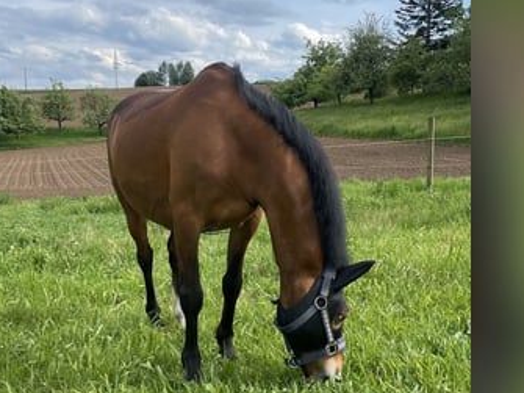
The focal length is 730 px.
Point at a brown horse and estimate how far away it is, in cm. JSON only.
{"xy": [232, 191], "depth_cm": 361.0}
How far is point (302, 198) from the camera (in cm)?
332.8
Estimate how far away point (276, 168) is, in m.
3.388
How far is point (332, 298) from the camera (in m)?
3.290
